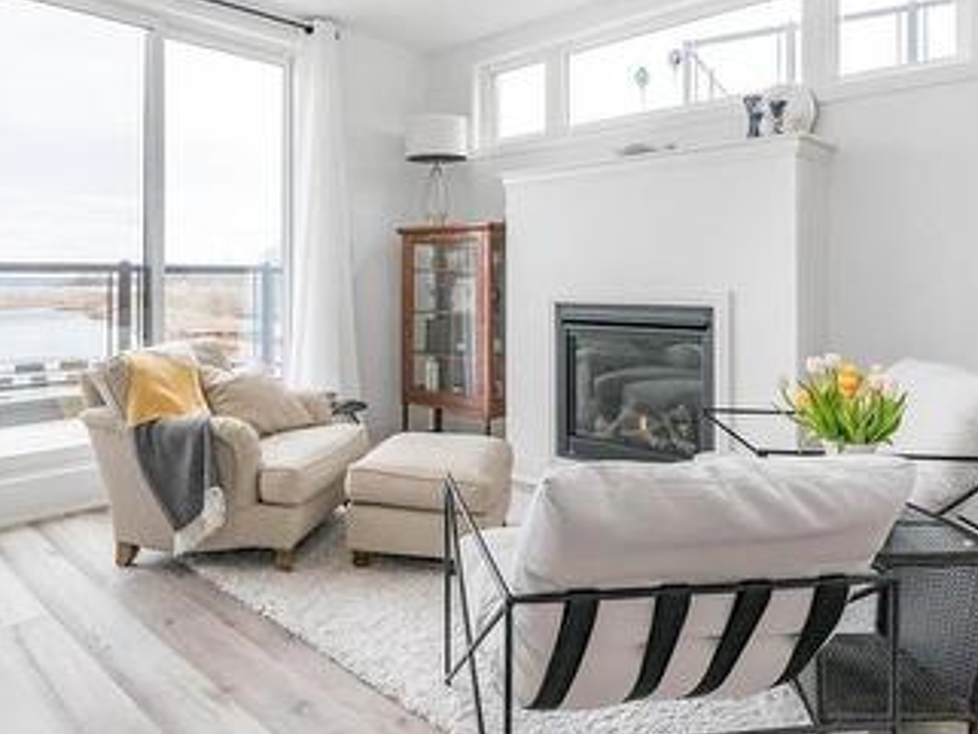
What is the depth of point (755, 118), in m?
3.277
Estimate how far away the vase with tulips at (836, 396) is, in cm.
183.1
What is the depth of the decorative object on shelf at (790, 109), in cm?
324.4
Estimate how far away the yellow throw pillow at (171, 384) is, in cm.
276.0
